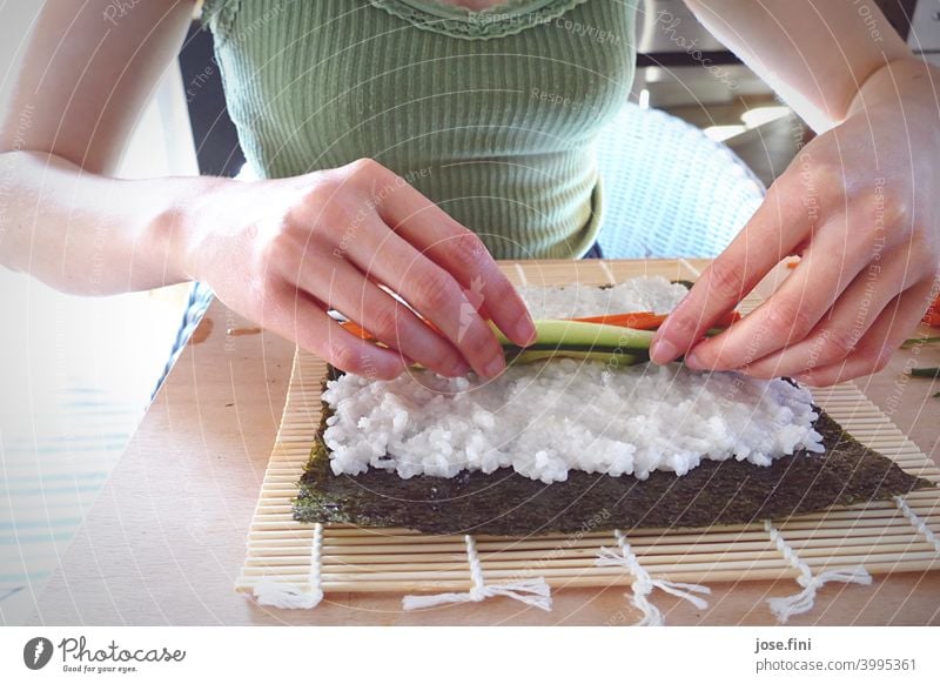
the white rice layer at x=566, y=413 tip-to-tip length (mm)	164
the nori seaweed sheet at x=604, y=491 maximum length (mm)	201
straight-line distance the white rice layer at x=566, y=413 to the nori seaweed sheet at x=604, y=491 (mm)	39
